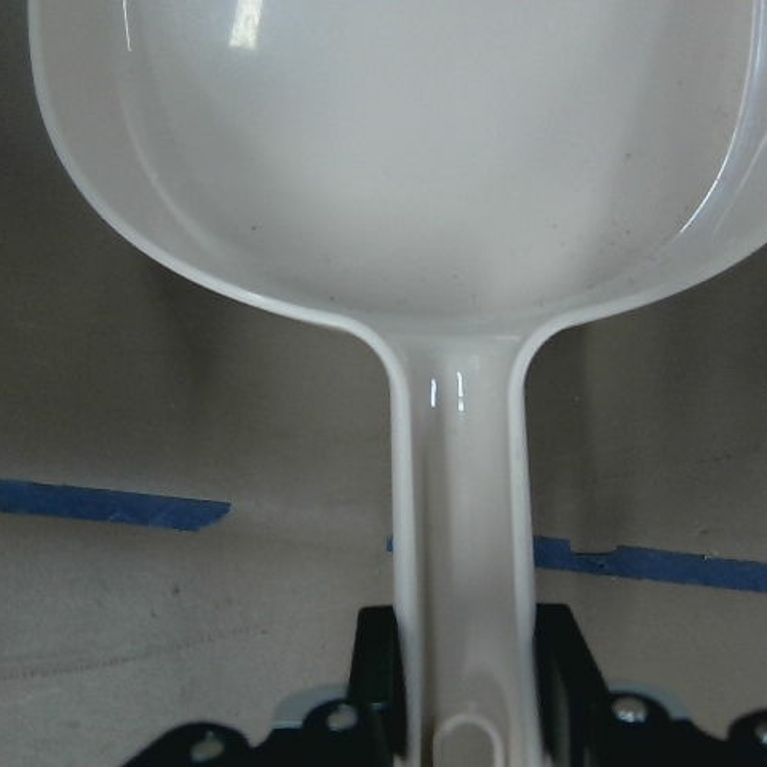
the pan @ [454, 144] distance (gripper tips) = 153 millimeters.
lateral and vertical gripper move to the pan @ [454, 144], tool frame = 3 millimeters right, then 124 millimeters up.
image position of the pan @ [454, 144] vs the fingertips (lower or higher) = Higher.
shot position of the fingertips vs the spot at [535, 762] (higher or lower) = Higher.
